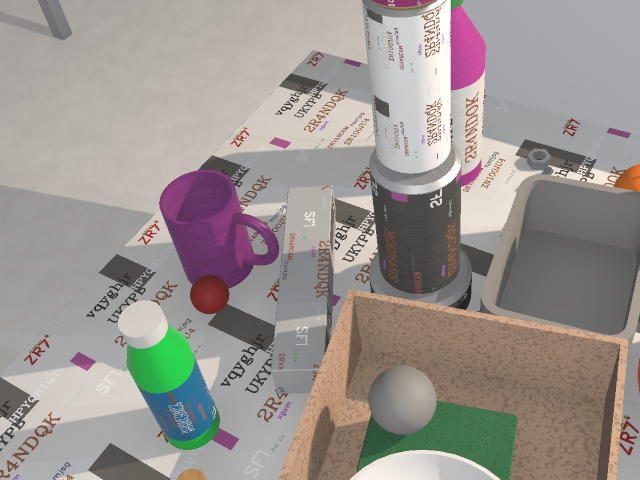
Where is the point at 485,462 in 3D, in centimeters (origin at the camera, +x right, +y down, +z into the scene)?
(11.1, 14.9, 52.7)

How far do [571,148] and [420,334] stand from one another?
292 mm

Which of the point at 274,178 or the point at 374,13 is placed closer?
the point at 374,13

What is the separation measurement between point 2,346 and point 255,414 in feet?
3.45

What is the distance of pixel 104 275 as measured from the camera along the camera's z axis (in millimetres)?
740

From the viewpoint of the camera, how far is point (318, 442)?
56.3 centimetres

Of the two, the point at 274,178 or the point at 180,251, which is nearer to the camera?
the point at 180,251

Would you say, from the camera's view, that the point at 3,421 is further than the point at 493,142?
No

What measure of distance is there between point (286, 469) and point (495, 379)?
19.4 centimetres

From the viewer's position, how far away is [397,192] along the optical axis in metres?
0.55

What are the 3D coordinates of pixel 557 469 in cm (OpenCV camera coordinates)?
(16.8, 16.2, 55.9)

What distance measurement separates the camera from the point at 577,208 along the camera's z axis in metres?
0.67

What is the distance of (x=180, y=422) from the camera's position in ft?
1.89

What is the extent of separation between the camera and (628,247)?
67.9cm

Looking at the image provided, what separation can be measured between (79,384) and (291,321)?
18.9cm

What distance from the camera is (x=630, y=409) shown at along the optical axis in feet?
1.92

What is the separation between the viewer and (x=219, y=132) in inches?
73.29
